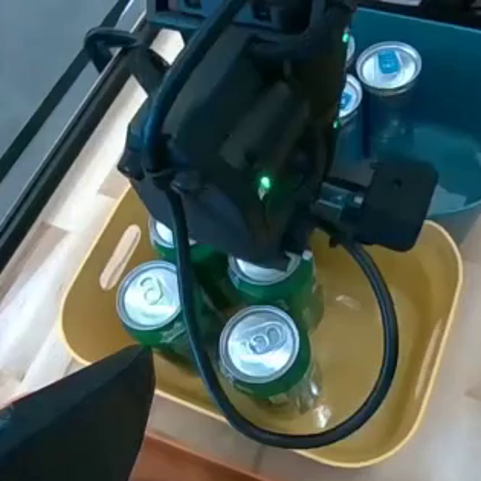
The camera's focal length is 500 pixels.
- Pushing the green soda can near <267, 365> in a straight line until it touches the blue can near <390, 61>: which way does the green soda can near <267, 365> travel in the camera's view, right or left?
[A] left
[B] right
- B
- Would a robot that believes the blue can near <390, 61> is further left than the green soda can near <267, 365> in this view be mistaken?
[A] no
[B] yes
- B
